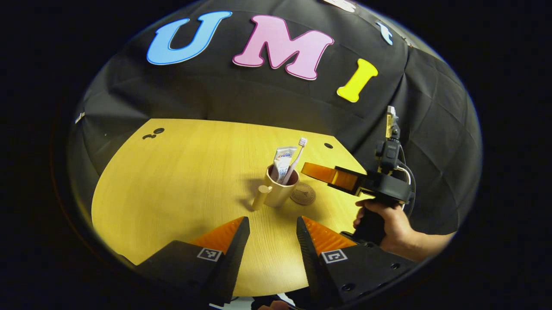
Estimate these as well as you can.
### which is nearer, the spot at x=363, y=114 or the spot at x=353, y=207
the spot at x=353, y=207

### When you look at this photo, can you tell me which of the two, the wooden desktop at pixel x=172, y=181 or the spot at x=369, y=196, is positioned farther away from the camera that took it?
the spot at x=369, y=196

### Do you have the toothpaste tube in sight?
yes

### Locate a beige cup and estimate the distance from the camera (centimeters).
x=279, y=191, 30.1 cm

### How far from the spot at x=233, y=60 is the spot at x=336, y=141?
73.9 cm

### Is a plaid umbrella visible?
no

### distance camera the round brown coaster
39.6 cm

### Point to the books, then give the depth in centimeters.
books not visible

